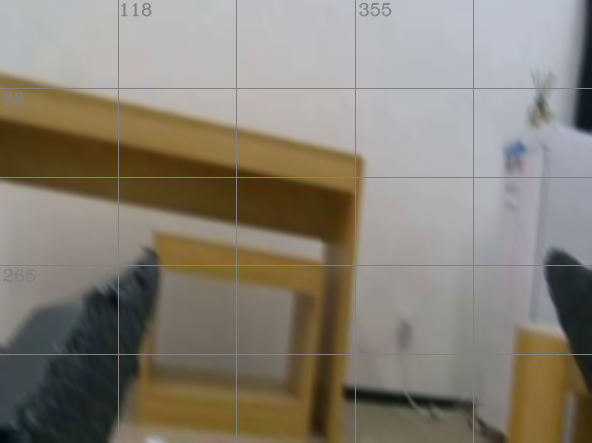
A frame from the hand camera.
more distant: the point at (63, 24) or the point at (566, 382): the point at (63, 24)
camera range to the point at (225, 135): 5.4ft
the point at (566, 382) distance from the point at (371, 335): 3.3ft
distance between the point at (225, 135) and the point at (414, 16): 4.5ft
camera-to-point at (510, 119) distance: 8.7ft
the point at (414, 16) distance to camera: 8.4ft
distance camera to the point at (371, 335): 7.9ft
